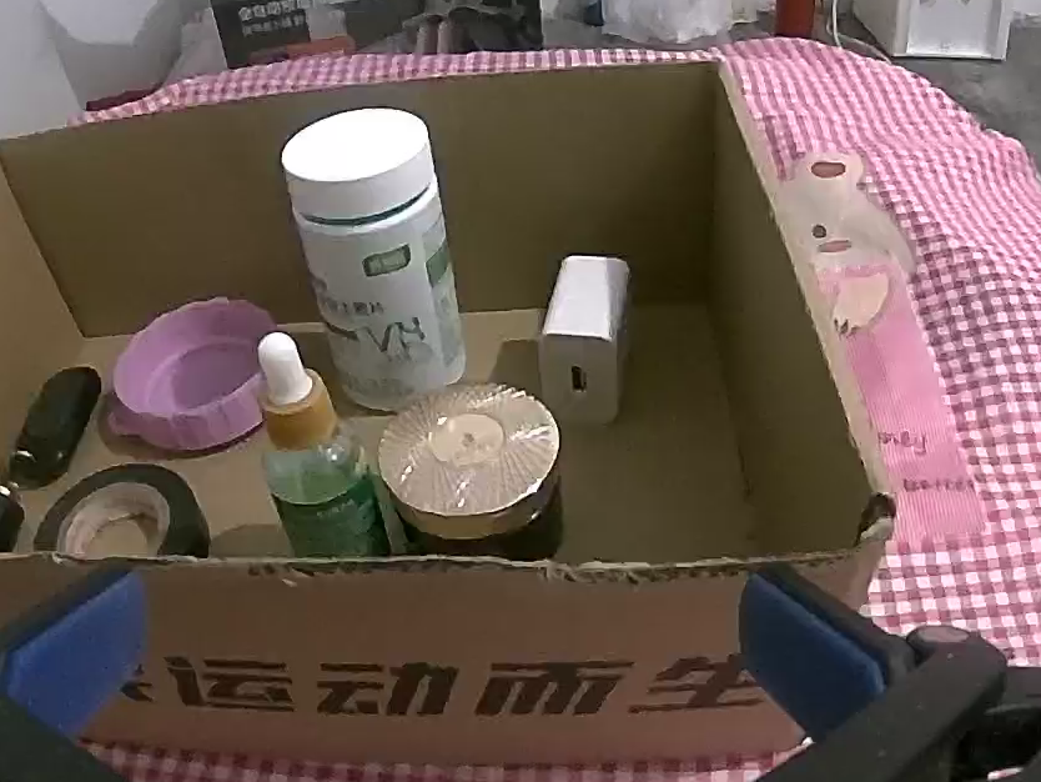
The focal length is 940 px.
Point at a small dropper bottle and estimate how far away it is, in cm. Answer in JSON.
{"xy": [318, 475], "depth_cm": 28.4}
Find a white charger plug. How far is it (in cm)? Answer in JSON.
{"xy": [583, 345], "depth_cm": 34.3}
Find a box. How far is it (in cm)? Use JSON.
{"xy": [708, 469], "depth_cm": 33.5}
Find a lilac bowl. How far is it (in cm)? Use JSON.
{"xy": [187, 374], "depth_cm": 39.9}
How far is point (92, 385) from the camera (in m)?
0.407
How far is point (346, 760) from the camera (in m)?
0.266
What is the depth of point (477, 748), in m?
0.253
